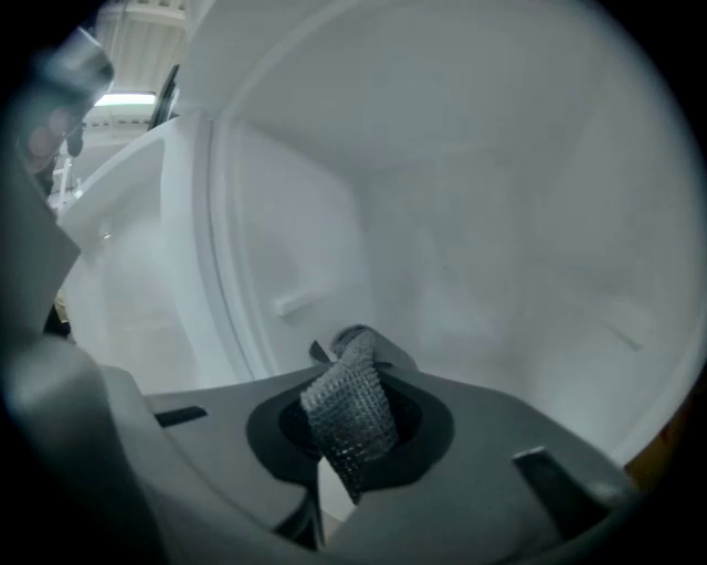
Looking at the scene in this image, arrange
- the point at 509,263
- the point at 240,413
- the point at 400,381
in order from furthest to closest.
the point at 509,263 > the point at 400,381 > the point at 240,413

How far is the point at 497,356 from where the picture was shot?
163 mm

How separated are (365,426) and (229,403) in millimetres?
61

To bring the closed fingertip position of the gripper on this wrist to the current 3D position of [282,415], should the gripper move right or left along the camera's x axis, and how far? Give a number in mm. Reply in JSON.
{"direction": "left", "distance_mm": 21}

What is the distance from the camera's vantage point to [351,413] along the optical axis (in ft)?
0.22

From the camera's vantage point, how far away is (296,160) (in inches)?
5.24

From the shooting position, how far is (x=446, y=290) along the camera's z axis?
181mm

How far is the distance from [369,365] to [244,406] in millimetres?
62

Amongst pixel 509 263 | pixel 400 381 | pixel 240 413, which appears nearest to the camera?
pixel 240 413

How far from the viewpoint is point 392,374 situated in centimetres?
7.8

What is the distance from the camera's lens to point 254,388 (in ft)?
0.20

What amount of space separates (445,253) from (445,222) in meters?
0.04

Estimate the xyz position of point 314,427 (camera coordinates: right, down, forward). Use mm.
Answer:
(-19, 68, 61)

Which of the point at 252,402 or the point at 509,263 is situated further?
the point at 509,263

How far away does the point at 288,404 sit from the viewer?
56mm

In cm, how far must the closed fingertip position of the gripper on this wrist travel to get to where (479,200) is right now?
20.8

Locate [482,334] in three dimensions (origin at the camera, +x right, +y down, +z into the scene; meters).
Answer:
(0.156, 0.067, 0.170)

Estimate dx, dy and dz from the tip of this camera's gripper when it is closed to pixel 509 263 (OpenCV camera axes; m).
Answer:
(0.181, -0.072, 0.040)

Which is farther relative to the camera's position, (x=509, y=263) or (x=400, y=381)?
(x=509, y=263)

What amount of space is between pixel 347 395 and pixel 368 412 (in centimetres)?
1.3

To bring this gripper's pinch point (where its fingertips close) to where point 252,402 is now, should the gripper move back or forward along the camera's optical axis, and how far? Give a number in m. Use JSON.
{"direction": "back", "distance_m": 0.054}

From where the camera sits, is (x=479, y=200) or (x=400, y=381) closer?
(x=400, y=381)

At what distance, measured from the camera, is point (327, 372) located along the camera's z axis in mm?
79

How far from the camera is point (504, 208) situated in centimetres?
13.9

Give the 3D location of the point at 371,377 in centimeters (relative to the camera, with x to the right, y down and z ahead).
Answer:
(0.9, 5.0, 7.8)

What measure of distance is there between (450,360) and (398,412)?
6.56 inches
